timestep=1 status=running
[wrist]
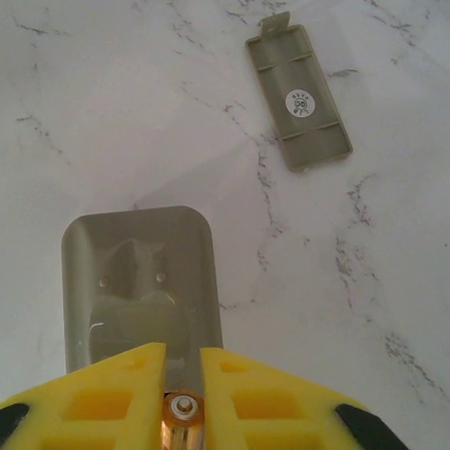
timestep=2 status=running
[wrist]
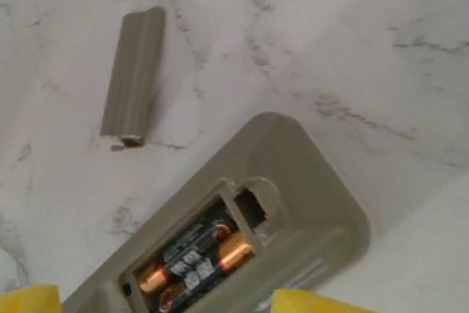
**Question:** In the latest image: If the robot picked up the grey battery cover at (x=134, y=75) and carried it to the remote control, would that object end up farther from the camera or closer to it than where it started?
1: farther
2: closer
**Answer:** 2

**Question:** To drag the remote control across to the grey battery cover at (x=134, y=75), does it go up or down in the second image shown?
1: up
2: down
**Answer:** 1

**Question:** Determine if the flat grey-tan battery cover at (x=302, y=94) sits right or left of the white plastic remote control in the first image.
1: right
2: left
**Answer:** 1

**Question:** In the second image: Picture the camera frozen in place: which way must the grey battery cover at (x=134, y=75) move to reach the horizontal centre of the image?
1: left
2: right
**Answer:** 2

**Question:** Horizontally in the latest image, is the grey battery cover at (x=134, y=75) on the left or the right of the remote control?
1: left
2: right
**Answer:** 1

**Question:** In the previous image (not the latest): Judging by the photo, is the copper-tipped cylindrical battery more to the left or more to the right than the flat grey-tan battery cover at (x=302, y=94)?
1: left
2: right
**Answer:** 1

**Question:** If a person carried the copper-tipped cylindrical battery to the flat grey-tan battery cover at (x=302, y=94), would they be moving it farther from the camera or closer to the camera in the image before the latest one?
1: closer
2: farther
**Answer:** 2

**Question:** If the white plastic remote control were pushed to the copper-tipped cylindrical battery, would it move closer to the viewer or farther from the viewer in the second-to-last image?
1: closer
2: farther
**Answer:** 1

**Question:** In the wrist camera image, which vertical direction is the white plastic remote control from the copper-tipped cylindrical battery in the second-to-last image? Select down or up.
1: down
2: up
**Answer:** 2

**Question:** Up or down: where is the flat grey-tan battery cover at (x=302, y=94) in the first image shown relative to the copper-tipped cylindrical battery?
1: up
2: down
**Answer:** 1

